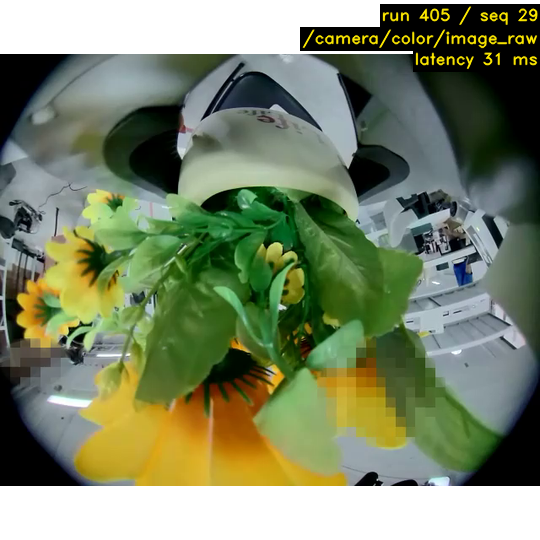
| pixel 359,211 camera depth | 111.2 centimetres |
